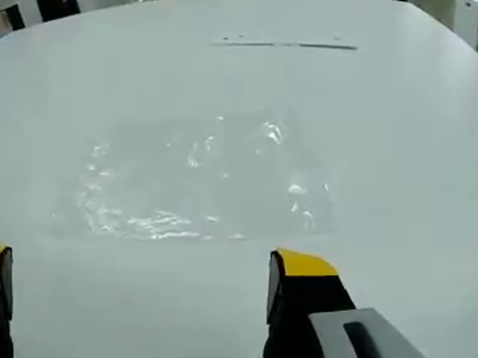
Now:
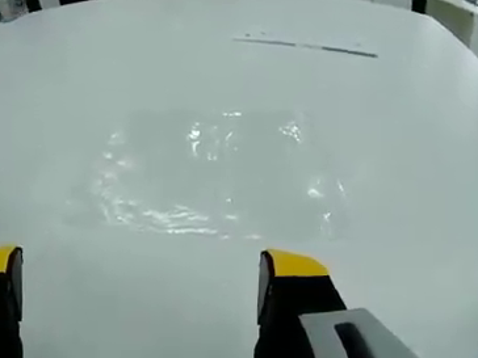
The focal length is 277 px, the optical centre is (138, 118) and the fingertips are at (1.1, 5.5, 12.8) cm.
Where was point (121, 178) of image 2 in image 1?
[105, 188]
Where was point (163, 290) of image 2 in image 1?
[149, 294]
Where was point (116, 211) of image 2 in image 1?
[101, 221]
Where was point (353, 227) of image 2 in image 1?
[339, 222]
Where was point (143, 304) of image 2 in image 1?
[131, 309]
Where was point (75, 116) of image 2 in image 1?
[59, 130]
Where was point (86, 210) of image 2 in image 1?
[71, 221]
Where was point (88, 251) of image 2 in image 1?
[75, 260]
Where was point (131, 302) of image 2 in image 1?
[119, 307]
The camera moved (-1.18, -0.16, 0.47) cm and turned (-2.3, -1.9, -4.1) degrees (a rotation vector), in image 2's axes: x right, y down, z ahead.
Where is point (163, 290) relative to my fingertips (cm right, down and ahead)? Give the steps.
In image 1: (149, 294)
Lens distortion: too large to triangulate
Estimated depth ≈ 15.9 cm
Right of the camera ≈ 1.7 cm
Down from the camera ≈ 11.5 cm
From the fingertips = (right, down, depth) − fingertips = (1.7, 11.5, 15.9) − (1.1, 5.5, 12.8) = (0.6, 6.0, 3.1) cm
Would closing now pinch that exact spot? no
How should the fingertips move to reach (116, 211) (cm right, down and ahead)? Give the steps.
In image 1: (101, 221)
Lens distortion: too large to triangulate
Estimated depth ≈ 22.5 cm
Right of the camera ≈ -1.9 cm
Down from the camera ≈ 7.9 cm
From the fingertips = (right, down, depth) − fingertips = (-1.9, 7.9, 22.5) − (1.1, 5.5, 12.8) = (-3.0, 2.4, 9.7) cm
Would closing now pinch that exact spot? no
